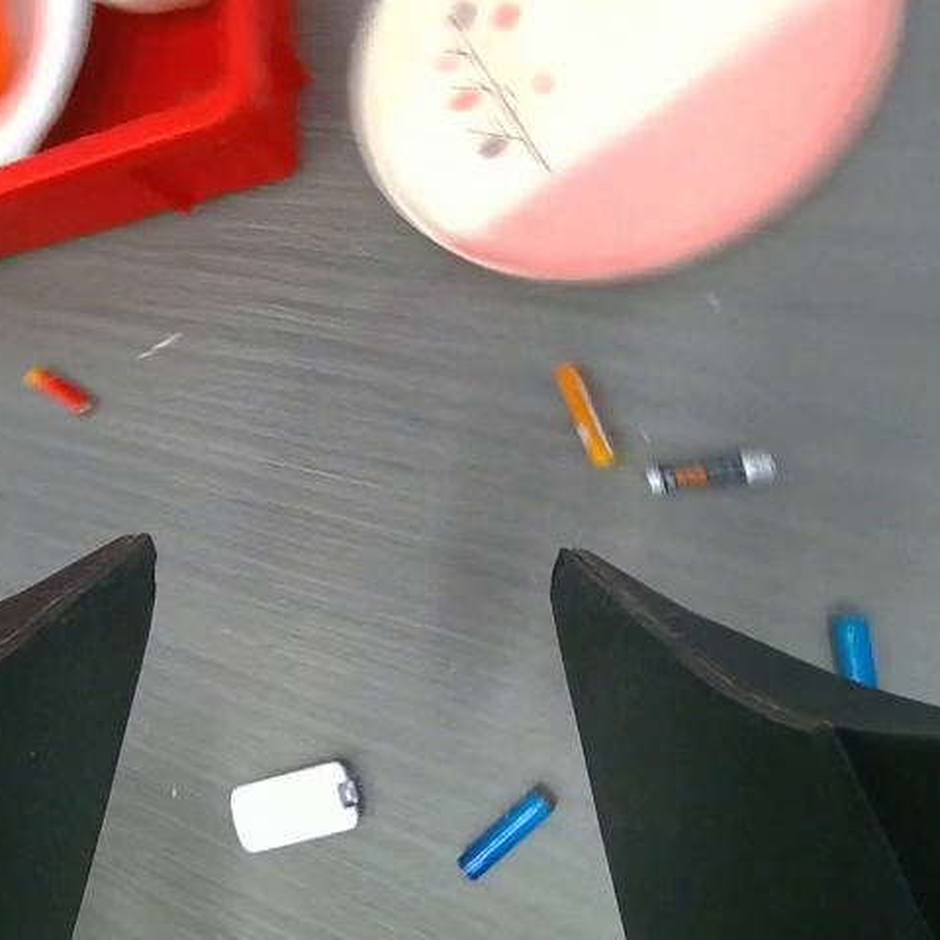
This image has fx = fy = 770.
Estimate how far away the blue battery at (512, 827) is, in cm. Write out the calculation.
Physical span ≈ 4.5 cm
Edge pixels: (464, 870), (549, 795)
Apparent span = √((549 - 464)² + (870 - 795)²) = 113 px
Depth = focal length × physical span / apparent span = 770 × 4.5 / 113 = 30.7 cm
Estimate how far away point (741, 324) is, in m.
0.286
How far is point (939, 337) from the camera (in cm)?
26.2
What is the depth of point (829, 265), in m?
0.278
